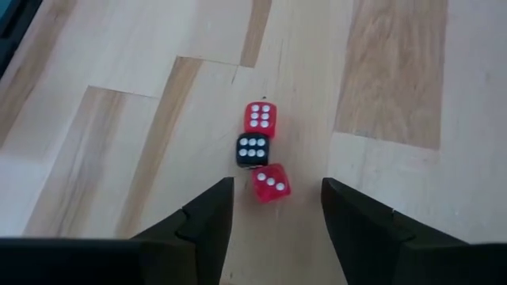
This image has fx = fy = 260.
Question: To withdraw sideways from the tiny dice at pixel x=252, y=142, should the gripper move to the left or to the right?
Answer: right

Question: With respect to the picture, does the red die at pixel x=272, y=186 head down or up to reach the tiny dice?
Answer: up

